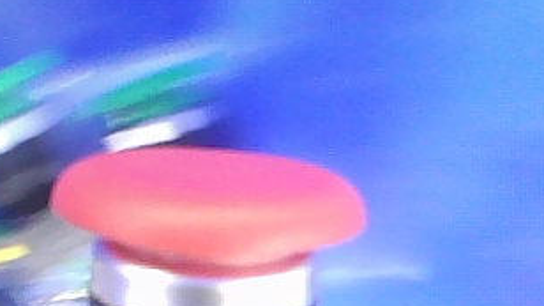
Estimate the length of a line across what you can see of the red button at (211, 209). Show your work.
Actual size ≈ 3.5 cm
Opposite edges: (54, 196), (363, 222)
Apparent size = sqrt((363 - 54)^2 + (222 - 196)^2) = 310 px
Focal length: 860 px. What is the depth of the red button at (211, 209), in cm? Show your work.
Distance = focal length * actual size / apparent size = 860 * 3.5 / 310 = 9.7 cm
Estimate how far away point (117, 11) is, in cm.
25.7
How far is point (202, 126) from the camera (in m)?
0.26
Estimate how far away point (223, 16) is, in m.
0.24
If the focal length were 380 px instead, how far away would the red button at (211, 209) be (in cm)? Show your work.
Distance = focal length * actual size / apparent size = 380 * 3.5 / 310 = 4.3 cm
